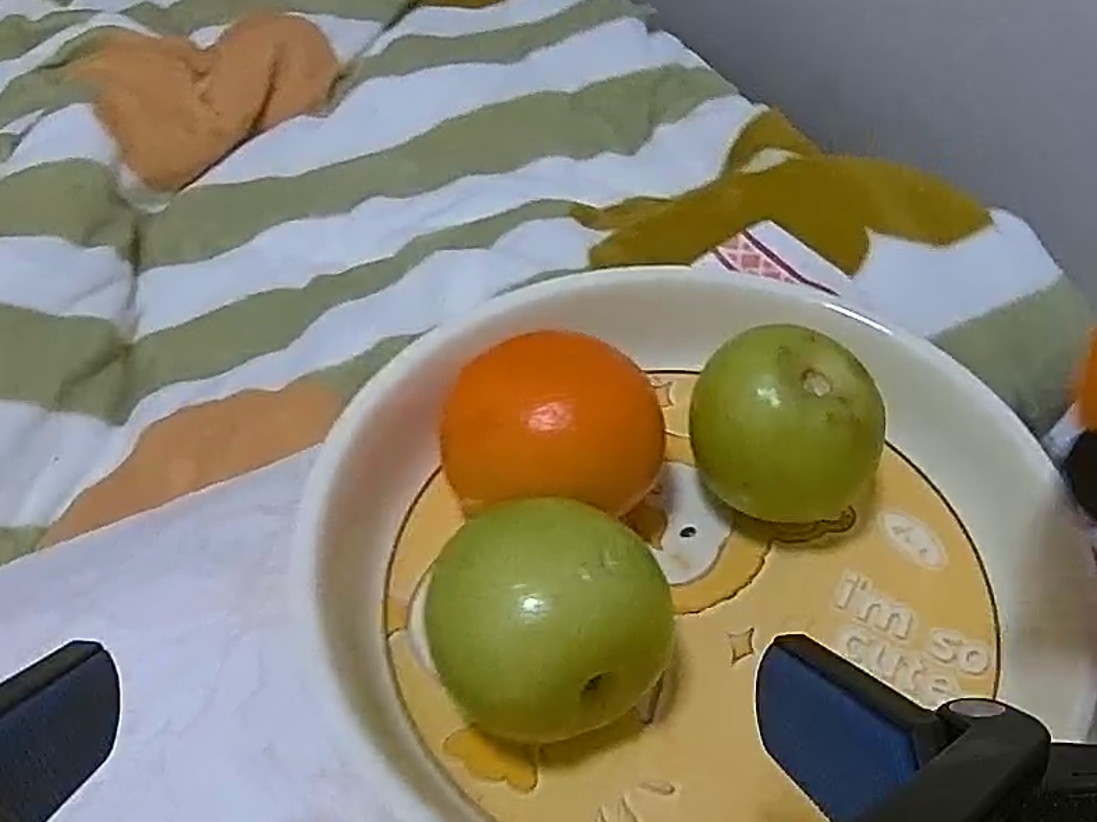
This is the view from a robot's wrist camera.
Q1. Would a person carrying the cream plate at (954, 586) over to the green apple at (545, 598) have to move it toward the right or the left side of the photo?
A1. Left.

Q2. Do you think the green apple is too wide for the gripper fingers if they open to 8.7 cm? (Y/N)
A2. N.

